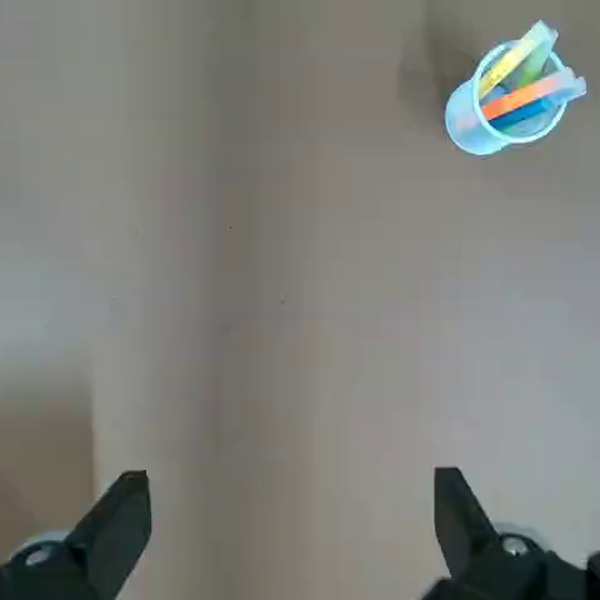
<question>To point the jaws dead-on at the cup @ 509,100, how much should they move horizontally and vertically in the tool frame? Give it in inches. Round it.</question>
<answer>right by 7, up by 8</answer>
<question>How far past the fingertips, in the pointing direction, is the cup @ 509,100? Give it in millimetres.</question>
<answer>333</answer>
